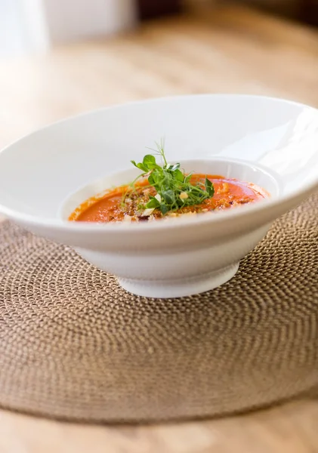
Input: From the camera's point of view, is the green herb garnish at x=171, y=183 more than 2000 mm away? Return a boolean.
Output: False
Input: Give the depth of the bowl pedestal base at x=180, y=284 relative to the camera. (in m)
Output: 0.722
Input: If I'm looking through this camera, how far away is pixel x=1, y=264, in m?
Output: 0.823
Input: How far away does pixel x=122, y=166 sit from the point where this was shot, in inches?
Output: 32.1
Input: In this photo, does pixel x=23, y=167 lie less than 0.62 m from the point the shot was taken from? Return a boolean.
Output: False
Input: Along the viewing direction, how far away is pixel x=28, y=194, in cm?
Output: 76.6
